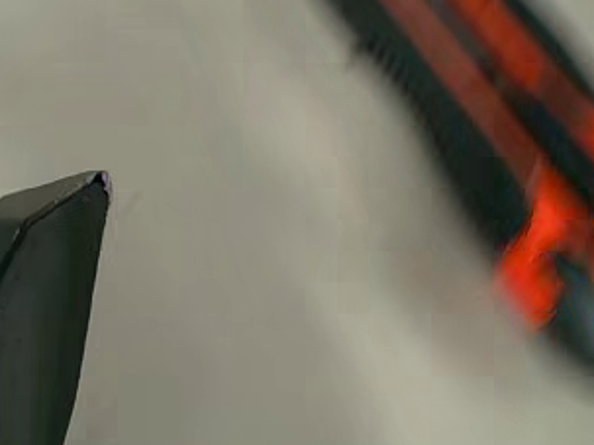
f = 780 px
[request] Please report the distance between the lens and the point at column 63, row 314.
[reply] 9 cm
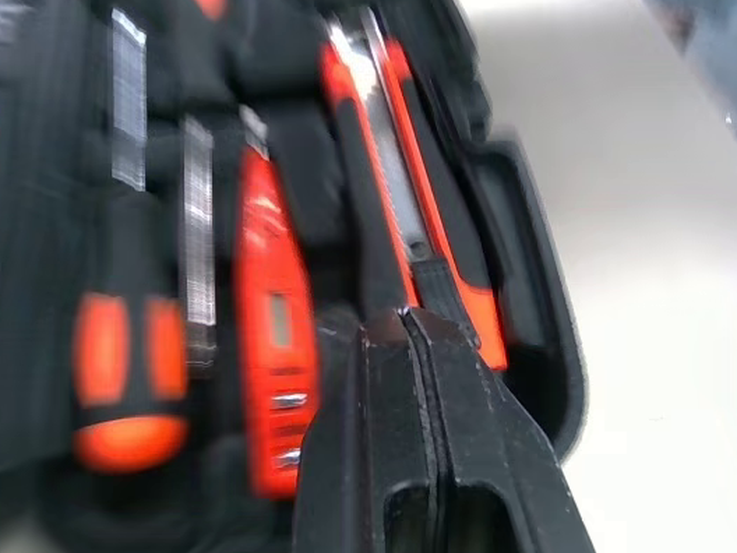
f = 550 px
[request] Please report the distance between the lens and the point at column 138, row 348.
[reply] 14 cm
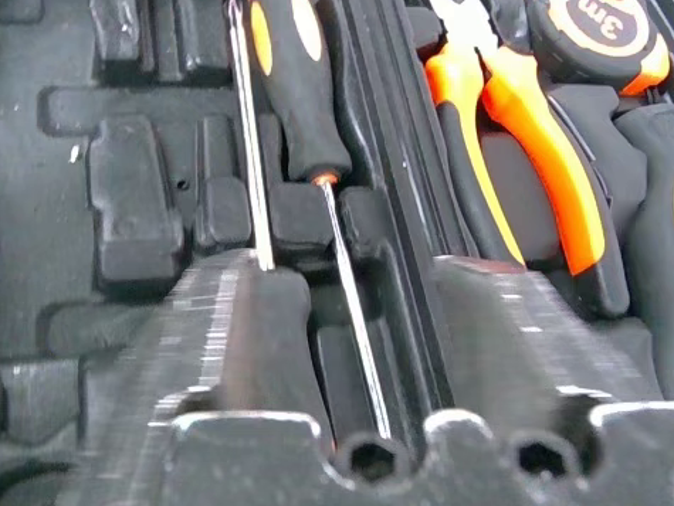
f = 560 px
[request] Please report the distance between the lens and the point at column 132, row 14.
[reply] 18 cm
